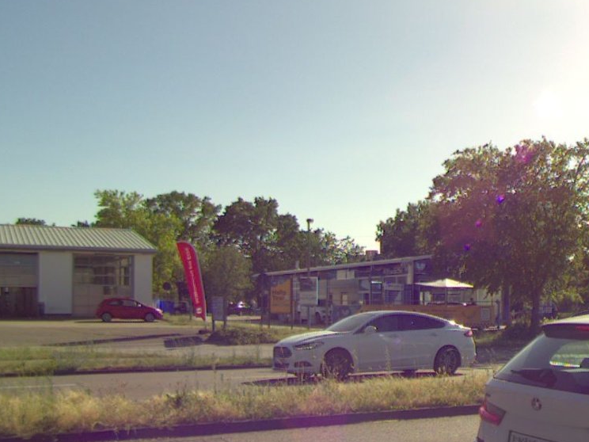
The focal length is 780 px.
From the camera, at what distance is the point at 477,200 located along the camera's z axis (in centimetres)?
3113

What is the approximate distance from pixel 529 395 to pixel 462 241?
26.4 meters

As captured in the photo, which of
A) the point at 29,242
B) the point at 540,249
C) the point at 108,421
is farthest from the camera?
the point at 29,242

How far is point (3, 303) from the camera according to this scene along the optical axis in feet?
193

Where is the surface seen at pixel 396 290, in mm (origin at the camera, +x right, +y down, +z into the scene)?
(5782, 3725, 43609)

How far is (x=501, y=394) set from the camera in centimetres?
385

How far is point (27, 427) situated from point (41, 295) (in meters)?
49.1

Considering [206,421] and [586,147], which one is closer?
[206,421]

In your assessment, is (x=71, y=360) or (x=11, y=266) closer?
(x=71, y=360)

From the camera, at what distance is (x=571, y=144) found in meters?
32.6

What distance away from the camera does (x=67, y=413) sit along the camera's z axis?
8463 mm

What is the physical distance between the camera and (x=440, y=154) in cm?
3444

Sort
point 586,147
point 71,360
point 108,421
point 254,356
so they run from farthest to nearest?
point 586,147
point 254,356
point 71,360
point 108,421

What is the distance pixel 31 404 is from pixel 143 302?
4324cm

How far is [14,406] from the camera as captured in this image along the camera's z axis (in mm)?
8358

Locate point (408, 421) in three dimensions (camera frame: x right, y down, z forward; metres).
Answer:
(1.31, 2.21, 8.80)

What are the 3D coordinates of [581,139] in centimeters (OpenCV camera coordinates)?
(1216, -338, 3194)

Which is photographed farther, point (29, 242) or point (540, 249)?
point (29, 242)

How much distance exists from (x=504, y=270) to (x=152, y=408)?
24.9 metres

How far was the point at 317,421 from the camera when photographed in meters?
8.84

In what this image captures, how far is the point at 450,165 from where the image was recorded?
112 feet

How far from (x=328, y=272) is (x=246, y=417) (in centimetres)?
4804

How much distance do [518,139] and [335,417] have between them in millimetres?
25216
